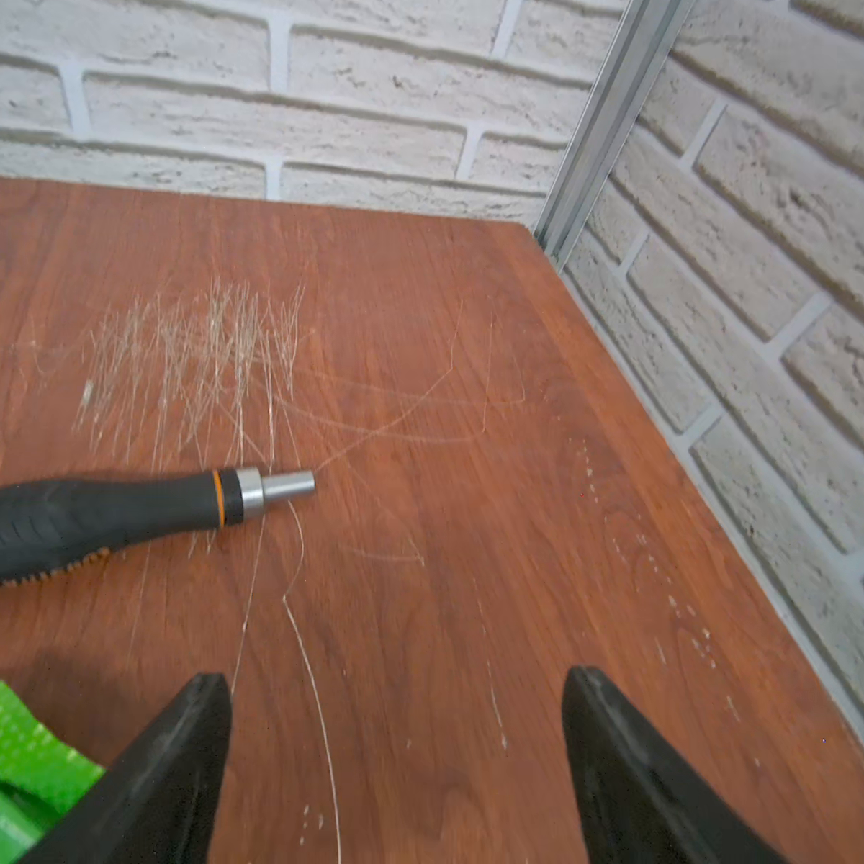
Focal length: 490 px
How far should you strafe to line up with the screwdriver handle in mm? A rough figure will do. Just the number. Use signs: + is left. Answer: 122
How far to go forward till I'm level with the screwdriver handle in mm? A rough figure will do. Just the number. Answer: 78
